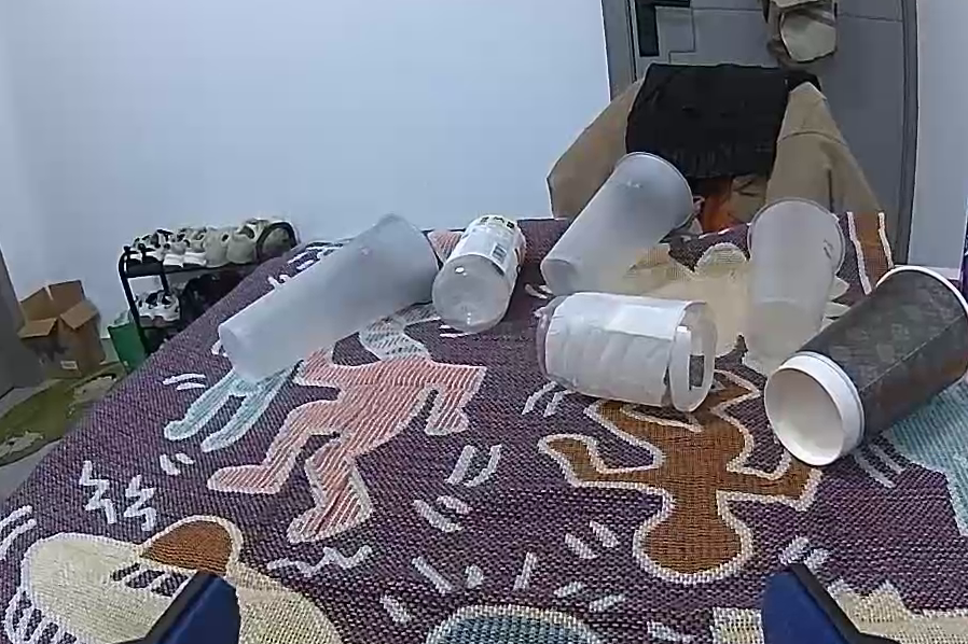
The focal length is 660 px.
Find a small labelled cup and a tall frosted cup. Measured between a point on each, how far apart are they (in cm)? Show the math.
Small labelled cup: at (479, 284), depth ≈ 52.6 cm
Tall frosted cup: at (326, 306), depth ≈ 53.8 cm
Gap in the image plane ≈ 12.9 cm
Depth gap = 53.8 - 52.6 = 1.2 cm
Distance = √(gap in the image plane² + depth gap²) = √(12.9² + 1.2²) = 13.0 cm
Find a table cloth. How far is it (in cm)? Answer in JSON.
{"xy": [498, 559], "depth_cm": 31.4}
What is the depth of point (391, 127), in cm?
184.1
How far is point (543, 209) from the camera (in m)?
1.889
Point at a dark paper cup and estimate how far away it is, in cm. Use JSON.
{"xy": [875, 360], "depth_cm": 31.6}
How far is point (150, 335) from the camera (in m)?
2.160
